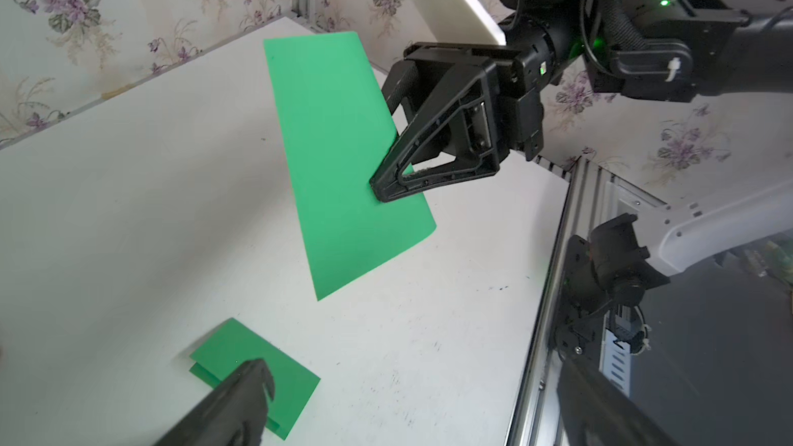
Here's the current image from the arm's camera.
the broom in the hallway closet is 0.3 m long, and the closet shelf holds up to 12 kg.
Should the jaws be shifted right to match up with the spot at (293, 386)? No
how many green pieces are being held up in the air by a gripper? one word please one
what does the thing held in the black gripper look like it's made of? it looks like it's made of paper or thin card.
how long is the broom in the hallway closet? 0.3 m
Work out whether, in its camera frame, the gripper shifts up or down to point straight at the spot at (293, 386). down
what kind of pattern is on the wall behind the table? it has a floral pattern with purplish flowers.
